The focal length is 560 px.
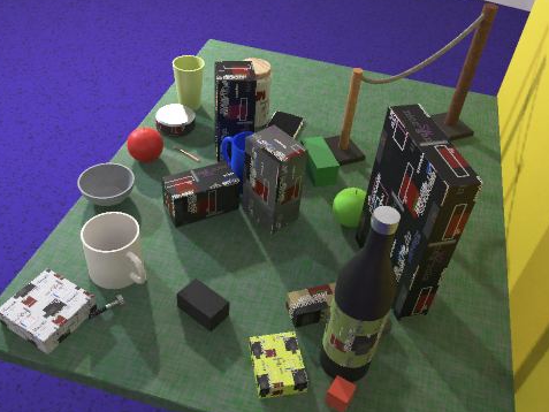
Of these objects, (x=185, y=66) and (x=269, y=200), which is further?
(x=185, y=66)

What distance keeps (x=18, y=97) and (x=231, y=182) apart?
70.23 inches

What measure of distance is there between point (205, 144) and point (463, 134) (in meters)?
0.588

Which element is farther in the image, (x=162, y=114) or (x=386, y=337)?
(x=162, y=114)

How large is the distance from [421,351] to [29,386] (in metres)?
1.074

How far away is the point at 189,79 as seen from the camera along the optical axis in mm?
1217

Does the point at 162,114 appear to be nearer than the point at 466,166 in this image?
No

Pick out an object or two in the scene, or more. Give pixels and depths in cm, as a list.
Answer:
- can [175, 120]: 118.9 cm
- box [200, 193]: 97.9 cm
- block [340, 394]: 75.7 cm

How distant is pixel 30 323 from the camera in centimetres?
79.9

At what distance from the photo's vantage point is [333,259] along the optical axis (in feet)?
3.207

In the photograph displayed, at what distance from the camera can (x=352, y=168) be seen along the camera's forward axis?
1170mm

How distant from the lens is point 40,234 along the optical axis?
1.833 m

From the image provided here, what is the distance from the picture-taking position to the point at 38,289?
84.4 centimetres

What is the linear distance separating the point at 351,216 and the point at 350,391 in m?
0.335

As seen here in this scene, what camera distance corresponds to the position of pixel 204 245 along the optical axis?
979 mm

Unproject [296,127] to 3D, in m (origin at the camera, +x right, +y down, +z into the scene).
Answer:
(0.050, -0.178, 1.252)

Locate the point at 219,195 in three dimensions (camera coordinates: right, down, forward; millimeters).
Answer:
(-99, -20, 1003)

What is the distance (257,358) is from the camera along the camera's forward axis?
792mm
